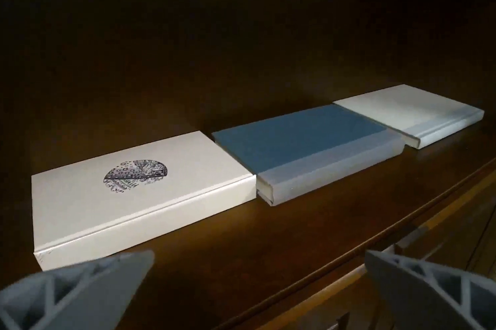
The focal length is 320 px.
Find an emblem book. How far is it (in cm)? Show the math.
Location: (138, 191)
Opposite edges: (33, 225), (245, 167)
Apparent span = √((245 − 33)² + (225 − 167)²) = 220 px
Physical span ≈ 23.3 cm
Distance = focal length × physical span / apparent span = 320 × 23.3 / 220 = 33.9 cm
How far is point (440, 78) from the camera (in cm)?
65.7
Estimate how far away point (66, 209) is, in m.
0.317
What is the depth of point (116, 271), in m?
0.090
